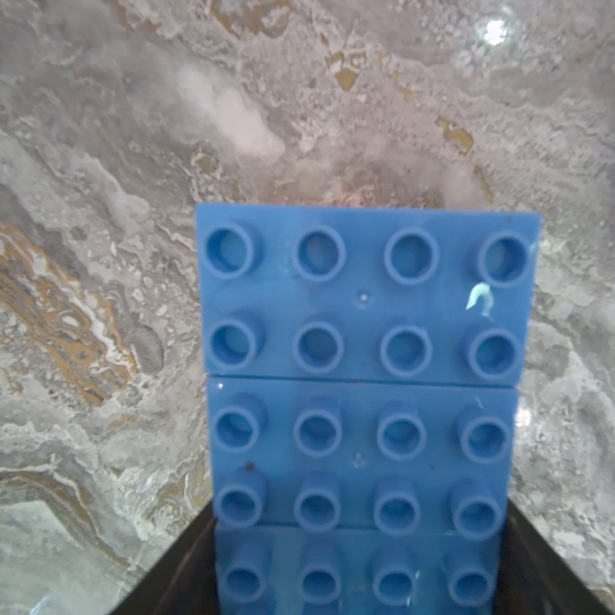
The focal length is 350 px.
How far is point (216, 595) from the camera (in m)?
0.08
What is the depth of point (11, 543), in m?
0.13
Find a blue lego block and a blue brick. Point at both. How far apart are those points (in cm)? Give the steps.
Blue lego block: at (291, 573), depth ≈ 7.2 cm
Blue brick: at (359, 442), depth ≈ 6.8 cm
Offset across the image ≈ 3.0 cm
Depth offset = 7.2 - 6.8 = 0.4 cm
Total distance = √(offset across the image² + depth offset²) = √(3.0² + 0.4²) = 3.0 cm
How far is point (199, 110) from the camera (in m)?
0.10
